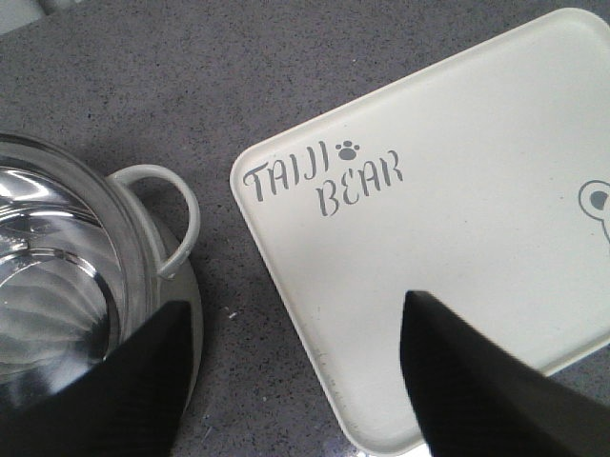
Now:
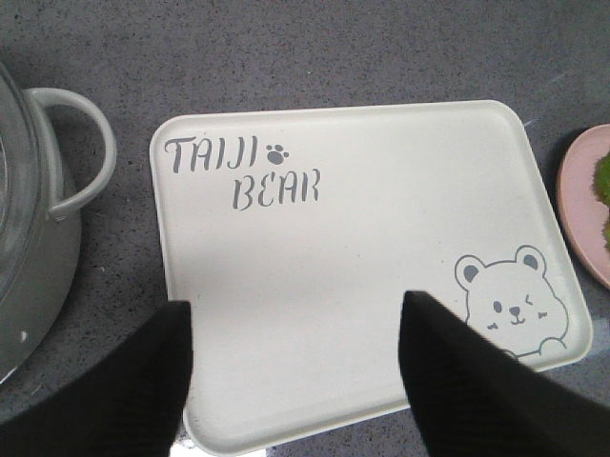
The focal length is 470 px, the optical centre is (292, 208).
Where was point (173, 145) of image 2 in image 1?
[251, 176]
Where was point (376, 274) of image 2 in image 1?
[491, 234]
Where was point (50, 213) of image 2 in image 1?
[159, 275]
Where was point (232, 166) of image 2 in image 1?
[309, 177]
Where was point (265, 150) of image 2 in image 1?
[335, 151]
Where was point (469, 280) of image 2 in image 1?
[600, 208]
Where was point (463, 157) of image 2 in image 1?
[548, 80]
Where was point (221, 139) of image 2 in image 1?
[291, 155]
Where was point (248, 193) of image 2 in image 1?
[332, 197]
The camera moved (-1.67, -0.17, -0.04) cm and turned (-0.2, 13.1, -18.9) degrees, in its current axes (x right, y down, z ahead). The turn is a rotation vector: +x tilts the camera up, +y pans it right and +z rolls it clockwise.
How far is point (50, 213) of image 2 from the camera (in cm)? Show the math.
In image 1: (159, 275)
Lens distortion: small
Corrected for the turn = (159, 275) rotated by (0.2, -13.1, 18.9) degrees = (18, 210)
Parallax in x = 18 - 50 = -32 px
Pixels from centre = 18 - 292 = -274 px
Depth = (focal length * move right - pixels from centre * move ahead) / parallax = (470 * (-1.67) - (-274) * (-0.04)) / (-32) = (-784.9 - 10.96) / (-32) = -795.86 / (-32) = 24.9 cm
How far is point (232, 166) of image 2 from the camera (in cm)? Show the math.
In image 1: (309, 177)
Lens distortion: small
Corrected for the turn = (309, 177) rotated by (0.2, -13.1, 18.9) degrees = (212, 164)
Parallax in x = 212 - 232 = -20 px
Pixels from centre = 212 - 292 = -80 px
Depth = (focal length * move right - pixels from centre * move ahead) / parallax = (470 * (-1.67) - (-80) * (-0.04)) / (-20) = (-784.9 - 3.2) / (-20) = -788.1 / (-20) = 39.4 cm
